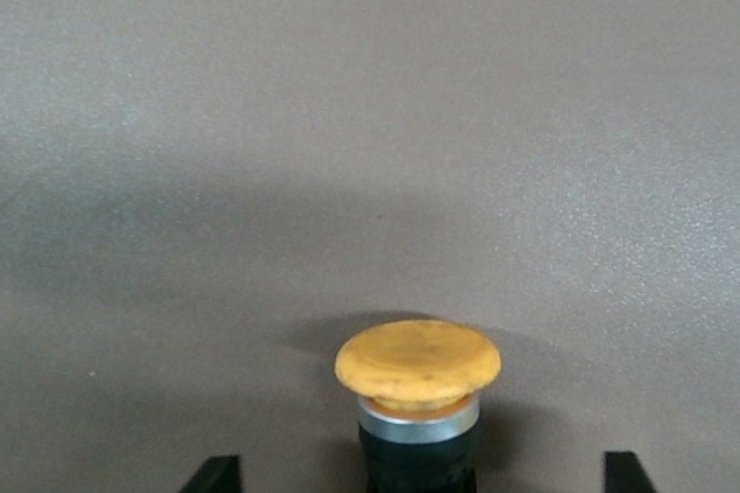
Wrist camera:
Q1. What do the fingertips have to move, sideways, up/down and forward/back, to reach the yellow-capped button at (417, 455) (centimeters)? No need to be exact.
A1. 0 centimetres to the left, 1 centimetre up and 2 centimetres back

